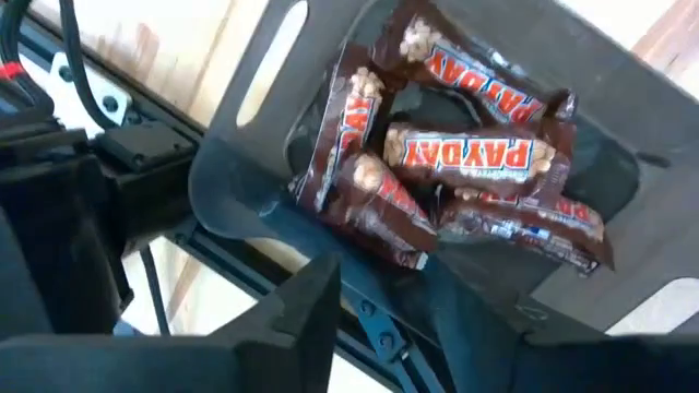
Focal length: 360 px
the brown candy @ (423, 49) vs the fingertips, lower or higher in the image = higher
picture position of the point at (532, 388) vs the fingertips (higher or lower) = lower
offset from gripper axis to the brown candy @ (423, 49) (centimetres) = 1.9 to the right, 6.4 up
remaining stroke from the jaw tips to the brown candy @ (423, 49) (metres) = 0.064
